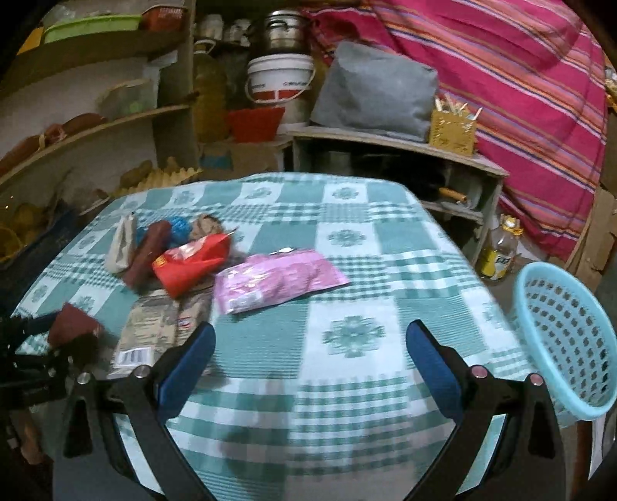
If the fingers spread to 3cm, is the pink wrapper narrow enough for them?
(1) Yes
(2) No
Answer:
(2)
In terms of distance from the camera, is the pink wrapper closer or farther than the basket at 453,133?
(1) farther
(2) closer
Answer:
(2)
Judging by the image, which way, down or up, should the pink wrapper go to reach the basket at 453,133?
(1) up
(2) down
Answer:
(1)
To reach the basket at 453,133, does the pink wrapper need to go left or right, judging by the image?
(1) right
(2) left
Answer:
(1)
